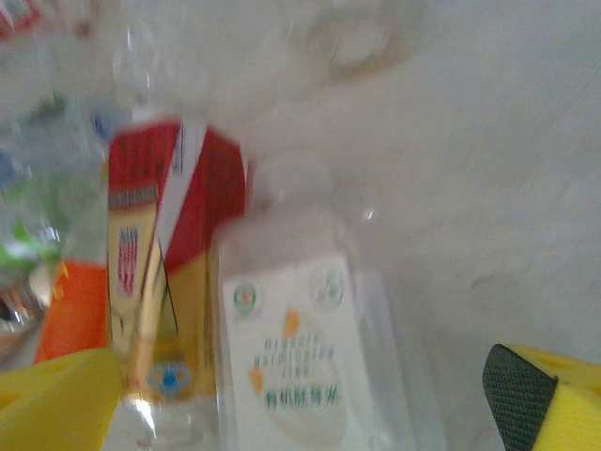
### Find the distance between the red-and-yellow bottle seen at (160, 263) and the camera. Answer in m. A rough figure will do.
approx. 0.18 m

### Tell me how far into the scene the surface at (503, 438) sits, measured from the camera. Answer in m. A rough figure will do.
approx. 0.09 m

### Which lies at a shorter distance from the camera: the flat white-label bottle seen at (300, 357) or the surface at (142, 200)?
the flat white-label bottle seen at (300, 357)

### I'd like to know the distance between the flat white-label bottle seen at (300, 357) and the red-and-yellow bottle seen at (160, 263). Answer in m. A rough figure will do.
approx. 0.08 m

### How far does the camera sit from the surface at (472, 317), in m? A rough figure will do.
approx. 0.17 m

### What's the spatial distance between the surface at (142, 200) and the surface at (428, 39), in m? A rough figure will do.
approx. 0.17 m

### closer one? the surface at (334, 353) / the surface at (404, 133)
the surface at (334, 353)

